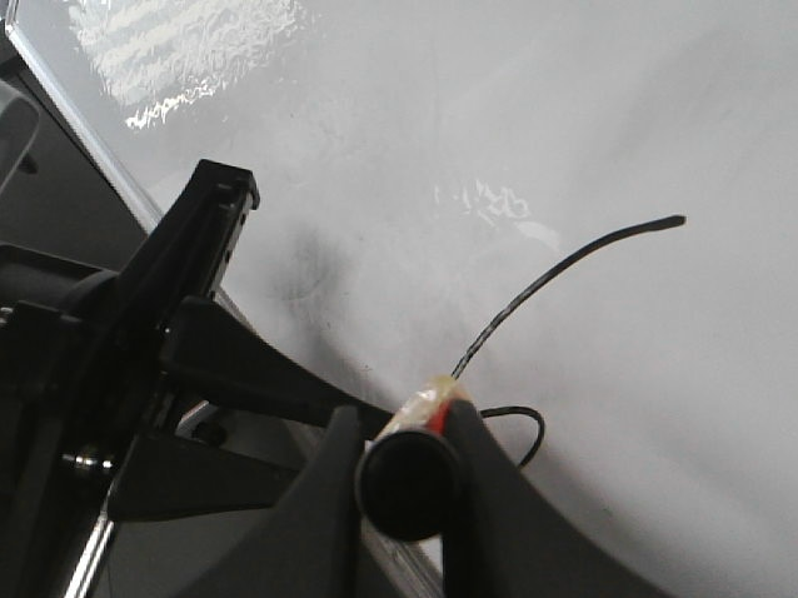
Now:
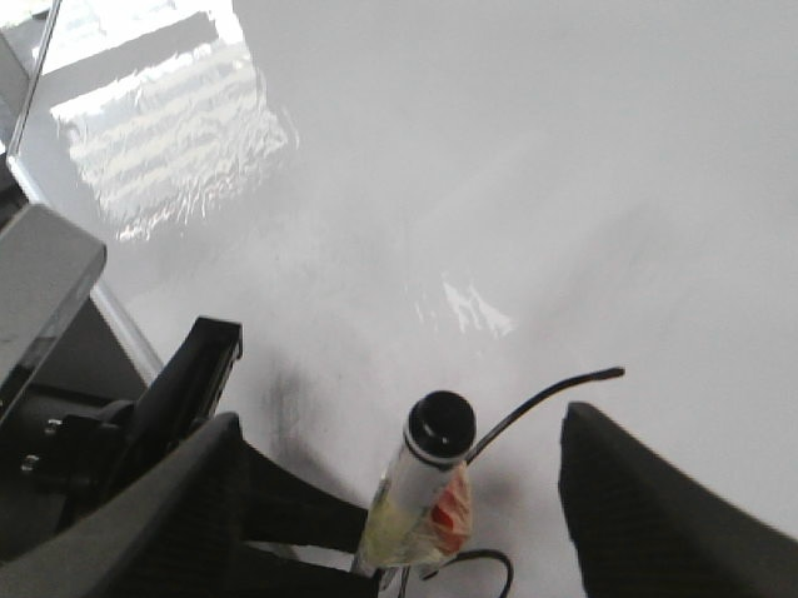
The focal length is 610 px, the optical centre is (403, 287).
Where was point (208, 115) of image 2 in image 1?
out of view
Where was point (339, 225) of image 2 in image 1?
[361, 73]
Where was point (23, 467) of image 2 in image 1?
moved
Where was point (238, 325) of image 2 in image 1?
[247, 171]
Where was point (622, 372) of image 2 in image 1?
[683, 220]
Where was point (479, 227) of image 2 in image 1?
[523, 63]
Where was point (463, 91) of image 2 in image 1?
out of view
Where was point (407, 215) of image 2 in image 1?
[438, 56]
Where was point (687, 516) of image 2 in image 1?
on the gripper
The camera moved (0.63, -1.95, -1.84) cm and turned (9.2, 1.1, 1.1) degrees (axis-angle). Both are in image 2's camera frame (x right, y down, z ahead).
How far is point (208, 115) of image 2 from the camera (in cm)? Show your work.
In image 1: out of view, so can't triangulate
Depth by eye ~ 41.8 cm
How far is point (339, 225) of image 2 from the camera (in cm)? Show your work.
In image 1: (361, 73)
Lens distortion: small
Without the rotation = (361, 73) rotated by (-9.2, -1.1, -1.1) degrees = (348, 179)
Parallax in y = 179 - 225 = -46 px
Pixels from centre = 179 - 287 = -108 px
Depth = (focal length * move down - pixels from centre * move ahead) / parallax = (610 * (-1.95) - (-108) * (-1.84)) / (-46) = (-1189.5 - 198.72) / (-46) = -1388.22 / (-46) = 30.2 cm
